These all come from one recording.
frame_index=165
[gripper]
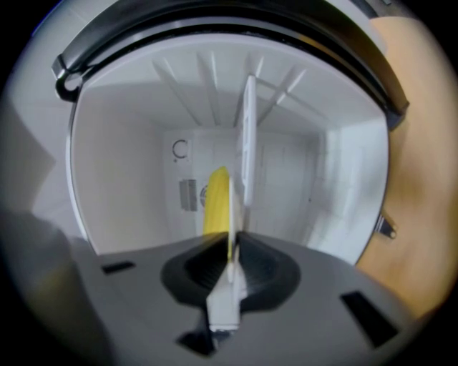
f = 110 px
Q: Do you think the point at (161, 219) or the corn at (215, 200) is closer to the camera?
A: corn at (215, 200)
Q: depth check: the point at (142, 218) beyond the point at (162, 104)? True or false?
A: true
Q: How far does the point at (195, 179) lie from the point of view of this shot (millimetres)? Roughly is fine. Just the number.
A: 259
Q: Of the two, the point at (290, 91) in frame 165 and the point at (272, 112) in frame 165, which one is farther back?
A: point at (272, 112) in frame 165
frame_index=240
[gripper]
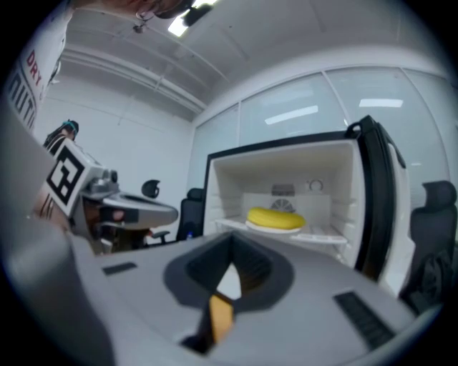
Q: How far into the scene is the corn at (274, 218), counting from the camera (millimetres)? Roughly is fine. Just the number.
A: 252
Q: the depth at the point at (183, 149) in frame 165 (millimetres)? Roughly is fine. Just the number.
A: 244
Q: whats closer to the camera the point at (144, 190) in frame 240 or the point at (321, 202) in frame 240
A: point at (321, 202) in frame 240
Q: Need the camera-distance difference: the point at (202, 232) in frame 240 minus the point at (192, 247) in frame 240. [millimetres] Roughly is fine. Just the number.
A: 240
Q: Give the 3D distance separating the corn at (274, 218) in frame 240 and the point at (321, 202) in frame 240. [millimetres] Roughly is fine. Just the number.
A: 195
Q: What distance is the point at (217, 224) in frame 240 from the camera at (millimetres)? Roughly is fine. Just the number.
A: 333
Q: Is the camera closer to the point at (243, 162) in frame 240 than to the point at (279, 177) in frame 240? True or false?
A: true
